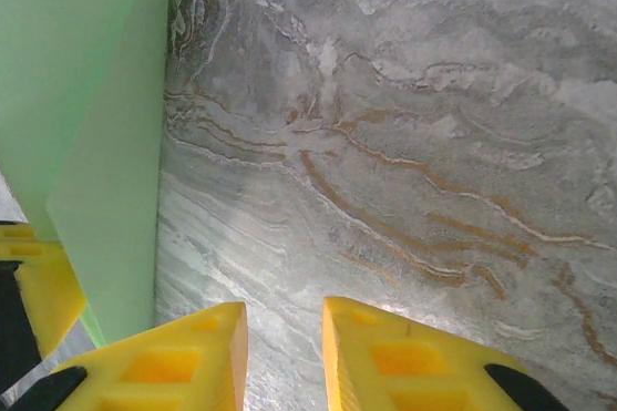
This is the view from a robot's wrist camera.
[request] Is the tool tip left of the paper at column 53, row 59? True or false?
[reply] false
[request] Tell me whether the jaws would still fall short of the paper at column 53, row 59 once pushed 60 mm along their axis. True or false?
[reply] true
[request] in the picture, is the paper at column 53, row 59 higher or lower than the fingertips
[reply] higher
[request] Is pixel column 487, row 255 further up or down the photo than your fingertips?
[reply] up
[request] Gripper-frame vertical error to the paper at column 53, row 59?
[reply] 39 mm up
